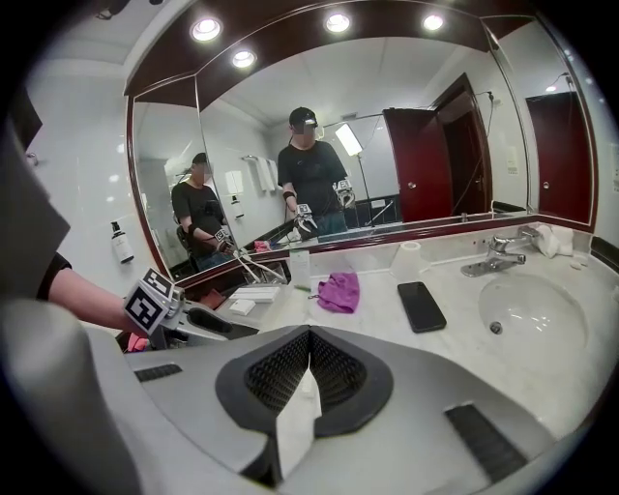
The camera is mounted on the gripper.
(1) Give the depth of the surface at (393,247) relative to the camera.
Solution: 461 mm
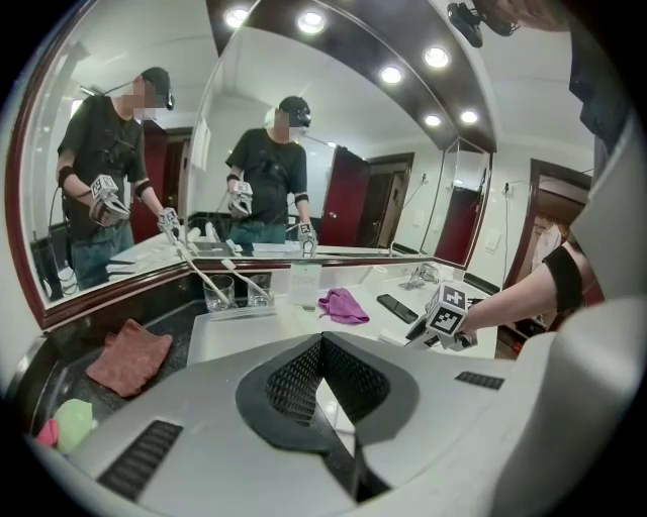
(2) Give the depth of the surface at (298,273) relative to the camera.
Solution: 446 mm
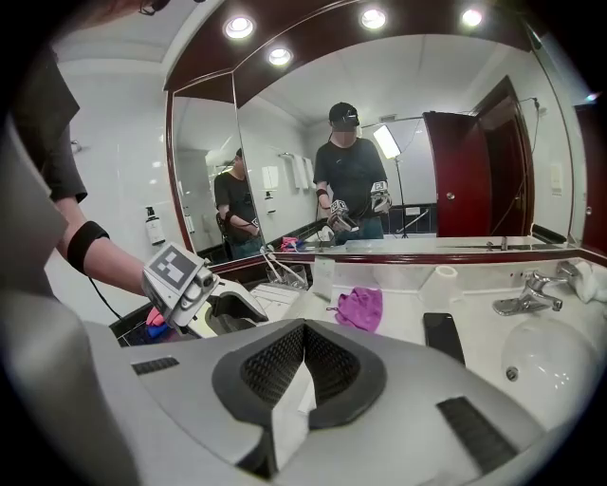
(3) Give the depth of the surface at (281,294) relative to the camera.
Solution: 462 mm
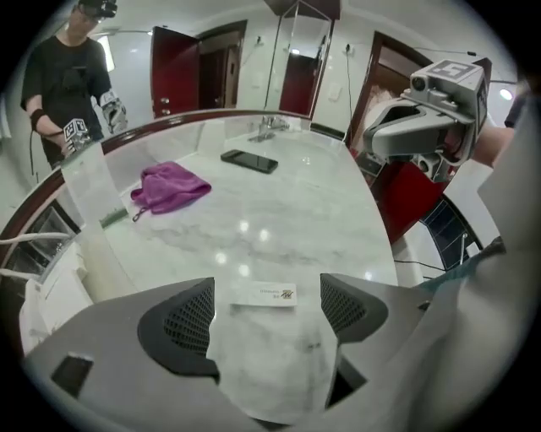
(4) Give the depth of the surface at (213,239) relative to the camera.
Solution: 177 mm
